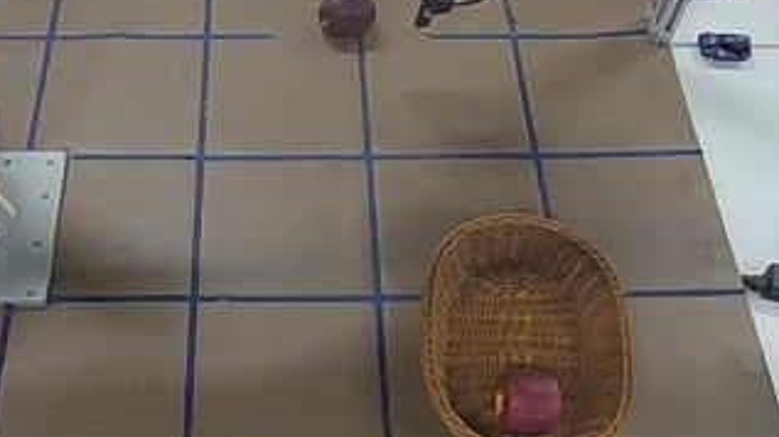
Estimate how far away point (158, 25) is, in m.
1.436
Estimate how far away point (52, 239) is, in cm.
122.1
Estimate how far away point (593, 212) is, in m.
1.246
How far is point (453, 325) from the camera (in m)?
1.138
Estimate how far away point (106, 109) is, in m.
1.346
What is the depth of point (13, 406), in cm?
110.7
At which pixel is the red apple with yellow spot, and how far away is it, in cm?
(527, 406), 100.8 cm
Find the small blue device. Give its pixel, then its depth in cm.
(711, 45), 148.7 cm
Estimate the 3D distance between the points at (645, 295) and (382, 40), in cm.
56.5
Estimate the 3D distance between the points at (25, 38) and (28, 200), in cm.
33.6
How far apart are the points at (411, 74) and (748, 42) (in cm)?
60.1
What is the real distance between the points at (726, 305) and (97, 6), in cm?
103.6
